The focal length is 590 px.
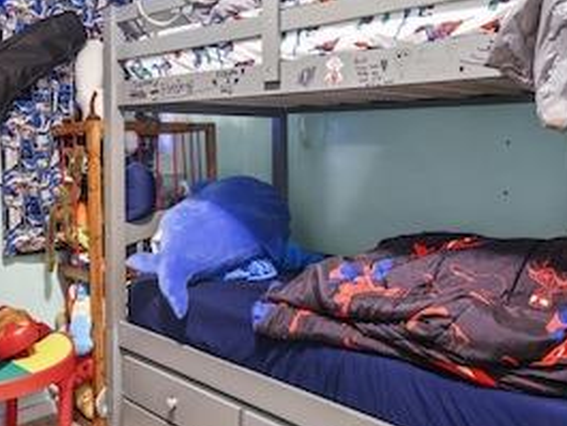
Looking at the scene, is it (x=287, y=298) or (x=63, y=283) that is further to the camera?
(x=63, y=283)

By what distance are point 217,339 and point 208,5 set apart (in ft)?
4.10

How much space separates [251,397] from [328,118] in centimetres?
159

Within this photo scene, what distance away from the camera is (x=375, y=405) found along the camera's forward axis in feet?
5.90

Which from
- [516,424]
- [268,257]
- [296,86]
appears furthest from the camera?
[268,257]

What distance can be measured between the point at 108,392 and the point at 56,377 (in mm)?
489

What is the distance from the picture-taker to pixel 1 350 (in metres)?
2.17

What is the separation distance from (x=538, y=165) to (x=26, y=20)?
2.31 metres

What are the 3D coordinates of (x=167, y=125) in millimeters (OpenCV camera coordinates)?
(-592, -448, 2889)

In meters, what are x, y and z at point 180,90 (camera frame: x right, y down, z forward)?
(-0.41, -0.48, 2.22)

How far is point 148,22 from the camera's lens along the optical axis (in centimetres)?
236

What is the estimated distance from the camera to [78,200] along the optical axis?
8.71 ft

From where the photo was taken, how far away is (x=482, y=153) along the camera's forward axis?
104 inches

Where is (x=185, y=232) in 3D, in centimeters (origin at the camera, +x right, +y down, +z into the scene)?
(-42, 7, 243)

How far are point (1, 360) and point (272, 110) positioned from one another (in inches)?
70.5

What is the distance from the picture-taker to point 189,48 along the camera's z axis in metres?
2.17

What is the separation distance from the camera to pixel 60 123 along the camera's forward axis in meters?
2.69

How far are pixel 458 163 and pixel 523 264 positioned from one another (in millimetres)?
931

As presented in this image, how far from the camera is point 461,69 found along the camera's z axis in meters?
1.52

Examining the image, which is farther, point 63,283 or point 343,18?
point 63,283

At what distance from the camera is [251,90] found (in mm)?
1974

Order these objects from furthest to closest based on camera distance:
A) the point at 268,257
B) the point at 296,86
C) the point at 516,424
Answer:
the point at 268,257
the point at 296,86
the point at 516,424
